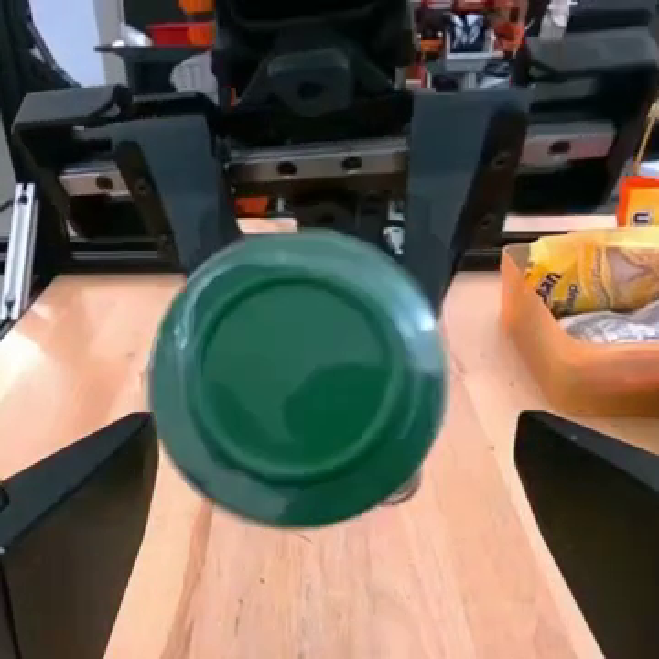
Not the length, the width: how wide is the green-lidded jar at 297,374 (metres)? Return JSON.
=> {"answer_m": 0.05}
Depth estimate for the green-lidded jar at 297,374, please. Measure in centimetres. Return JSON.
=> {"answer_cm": 9}
